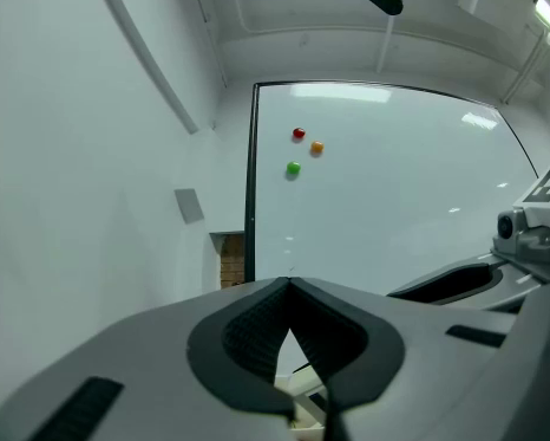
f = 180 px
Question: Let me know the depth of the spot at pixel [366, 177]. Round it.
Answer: ~34 centimeters

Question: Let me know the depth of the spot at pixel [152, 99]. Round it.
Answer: ~71 centimeters

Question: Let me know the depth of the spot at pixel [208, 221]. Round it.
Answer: ~104 centimeters

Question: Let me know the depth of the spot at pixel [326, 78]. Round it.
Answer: ~132 centimeters

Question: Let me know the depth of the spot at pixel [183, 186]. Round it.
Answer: ~96 centimeters

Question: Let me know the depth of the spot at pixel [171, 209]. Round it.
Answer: ~92 centimeters

